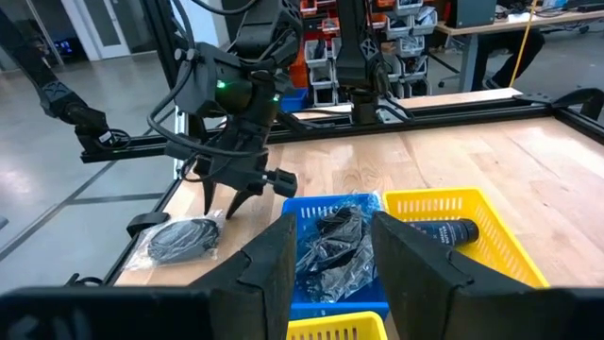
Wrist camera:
tcp to the dark tube at 438,229 along the approach axis, how far -> 190 millimeters
How far must the end effector travel sideways and vertically to aim directly at the dark tube at 438,229? -> 135 millimeters to the right and 120 millimeters down
